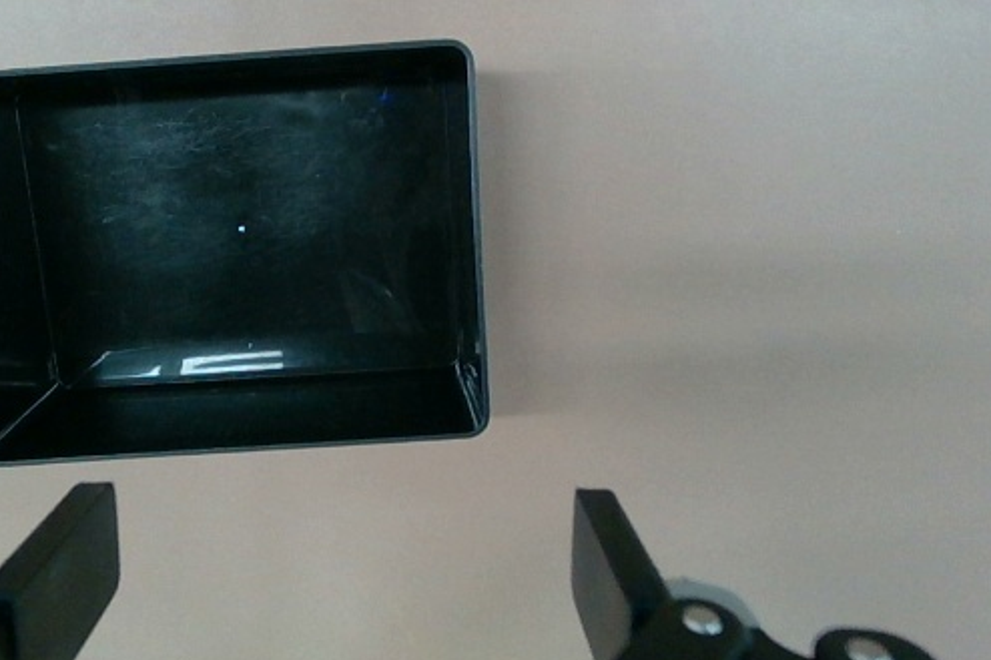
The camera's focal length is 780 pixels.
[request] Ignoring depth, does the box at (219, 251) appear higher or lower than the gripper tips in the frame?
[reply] higher
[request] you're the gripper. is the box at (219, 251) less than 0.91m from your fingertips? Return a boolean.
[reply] true
